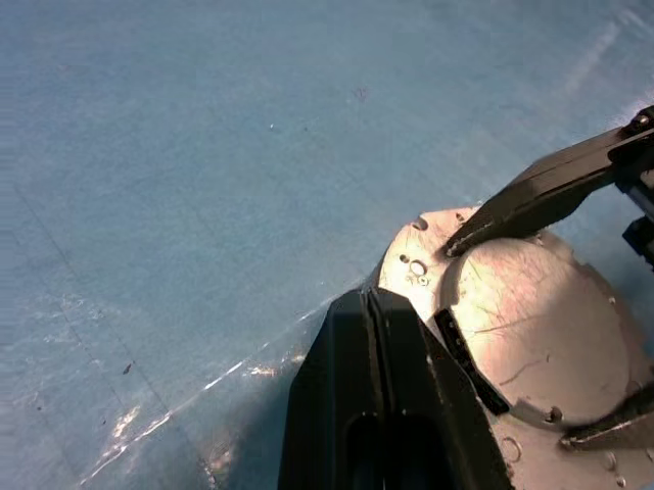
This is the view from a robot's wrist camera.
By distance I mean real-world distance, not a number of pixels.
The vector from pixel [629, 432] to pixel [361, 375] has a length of 83 mm.
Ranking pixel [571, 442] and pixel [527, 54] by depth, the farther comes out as pixel [527, 54].
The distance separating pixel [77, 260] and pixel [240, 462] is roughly 87 mm.
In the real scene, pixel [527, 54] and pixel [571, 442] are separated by 345 mm, point to point.
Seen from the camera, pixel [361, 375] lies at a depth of 67 mm.
